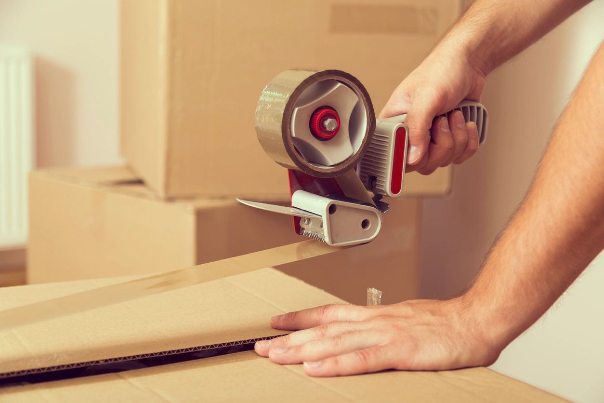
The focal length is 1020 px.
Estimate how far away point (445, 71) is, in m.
1.00
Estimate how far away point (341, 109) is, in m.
0.85
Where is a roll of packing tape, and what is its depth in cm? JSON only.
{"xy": [314, 121], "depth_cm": 84.0}
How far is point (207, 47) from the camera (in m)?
1.24
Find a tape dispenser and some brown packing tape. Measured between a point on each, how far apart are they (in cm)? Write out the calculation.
Tape dispenser: at (337, 153), depth ≈ 85.4 cm
Brown packing tape: at (283, 112), depth ≈ 82.2 cm
Offset across the image ≈ 5.5 cm
Depth offset = 85.4 - 82.2 = 3.2 cm
Straight-line distance = √(offset across the image² + depth offset²) = √(5.5² + 3.2²) = 6.4 cm
